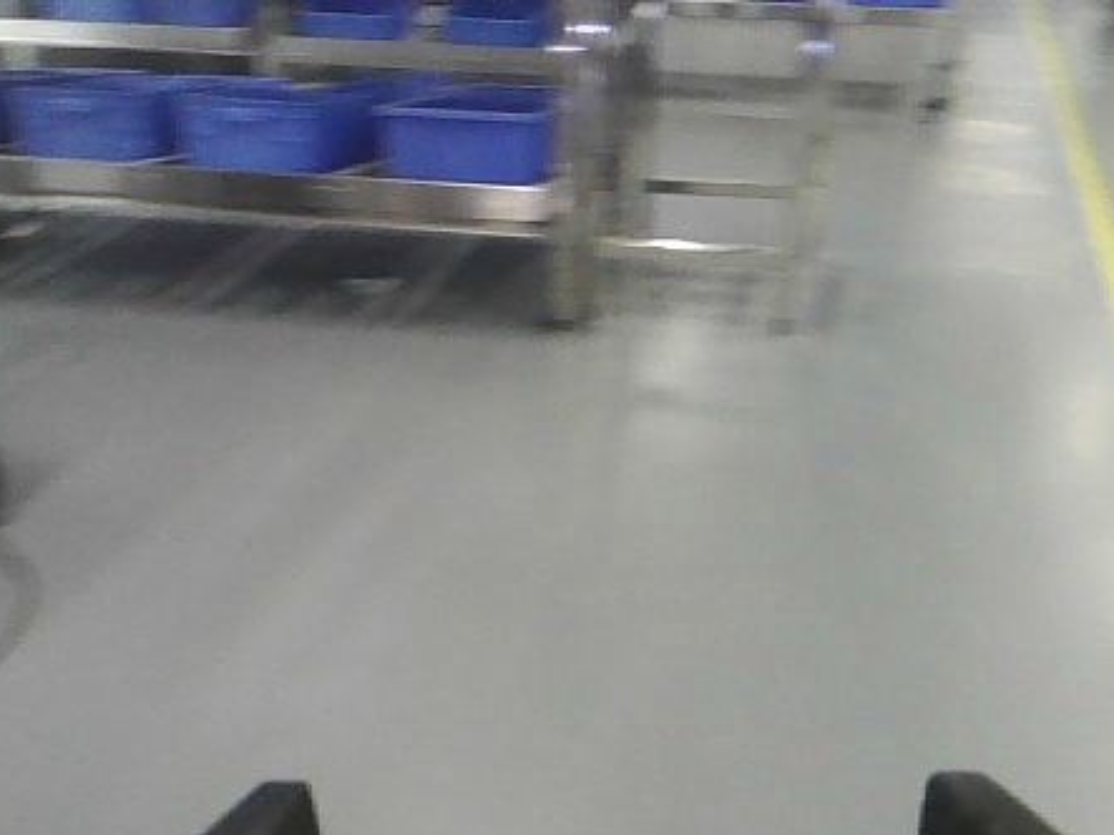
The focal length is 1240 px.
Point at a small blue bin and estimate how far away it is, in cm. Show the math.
Position in the image: (484, 132)
Endpoints: (377, 128), (550, 136)
Size in the image = √((550 - 377)² + (136 - 128)²) = 173 px
Real size ≈ 37.9 cm
Distance = focal length × real size / size in the image = 1240 × 37.9 / 173 = 271.7 cm
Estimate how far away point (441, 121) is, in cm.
268.6
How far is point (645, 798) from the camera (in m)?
1.589
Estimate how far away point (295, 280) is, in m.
3.251
